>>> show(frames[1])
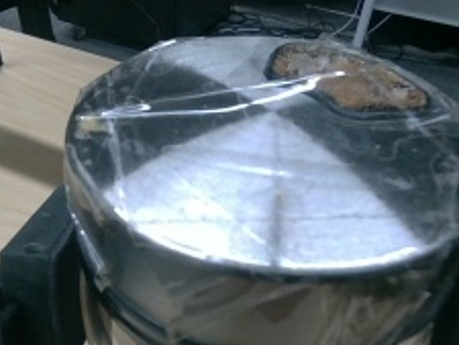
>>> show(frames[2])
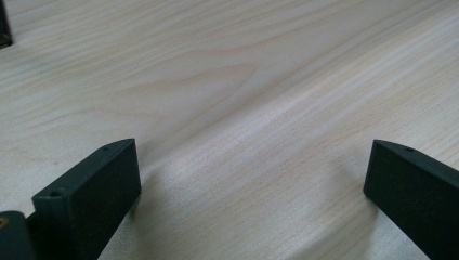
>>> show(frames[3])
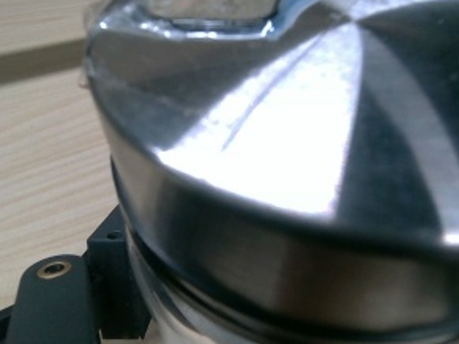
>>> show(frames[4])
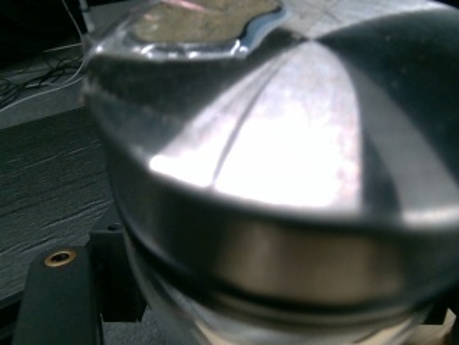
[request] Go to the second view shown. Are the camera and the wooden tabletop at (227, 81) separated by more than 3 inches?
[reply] Yes.
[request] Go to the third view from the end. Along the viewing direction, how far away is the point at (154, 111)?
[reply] That's 5.6 inches.
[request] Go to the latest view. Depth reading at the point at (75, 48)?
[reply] I'd estimate 86.4 inches.
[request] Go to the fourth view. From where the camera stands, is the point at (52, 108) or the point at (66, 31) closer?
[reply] The point at (52, 108) is nearer.
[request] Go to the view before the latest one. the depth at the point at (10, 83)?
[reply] The point at (10, 83) sits about 8.6 inches away.
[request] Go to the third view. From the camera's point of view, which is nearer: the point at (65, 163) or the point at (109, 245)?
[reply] It looks like the point at (109, 245) is nearer.
